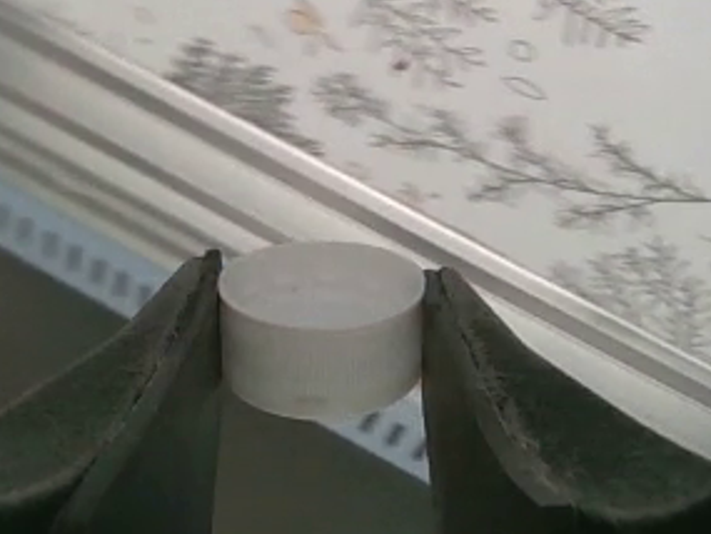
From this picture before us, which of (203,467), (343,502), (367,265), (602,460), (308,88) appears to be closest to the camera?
(602,460)

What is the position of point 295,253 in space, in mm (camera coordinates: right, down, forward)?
(-10, -2, 158)

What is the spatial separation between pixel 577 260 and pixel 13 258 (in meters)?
0.239

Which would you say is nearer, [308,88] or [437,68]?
[437,68]

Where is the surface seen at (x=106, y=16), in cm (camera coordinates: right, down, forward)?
(-7.7, -7.7, 29.5)

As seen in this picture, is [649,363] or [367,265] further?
[649,363]

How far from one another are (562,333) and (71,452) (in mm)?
254

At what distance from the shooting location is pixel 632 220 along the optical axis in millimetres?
273

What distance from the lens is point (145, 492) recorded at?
88 millimetres

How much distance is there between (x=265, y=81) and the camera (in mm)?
289

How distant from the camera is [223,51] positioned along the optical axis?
287mm

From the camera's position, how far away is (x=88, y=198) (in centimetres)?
36.1

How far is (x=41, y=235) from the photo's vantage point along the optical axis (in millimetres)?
390

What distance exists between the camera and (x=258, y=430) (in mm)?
429

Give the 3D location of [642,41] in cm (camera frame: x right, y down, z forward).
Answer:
(6.9, -5.5, 23.4)

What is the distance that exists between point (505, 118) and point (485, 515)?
18.6 cm

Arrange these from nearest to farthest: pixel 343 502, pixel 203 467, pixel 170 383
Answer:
pixel 170 383
pixel 203 467
pixel 343 502

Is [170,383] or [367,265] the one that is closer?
[170,383]

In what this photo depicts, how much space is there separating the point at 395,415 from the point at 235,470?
0.113m

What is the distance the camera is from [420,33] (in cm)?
25.6

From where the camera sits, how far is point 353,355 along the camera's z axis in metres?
0.138

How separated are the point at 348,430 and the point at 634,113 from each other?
19.2cm

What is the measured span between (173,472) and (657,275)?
20.9cm
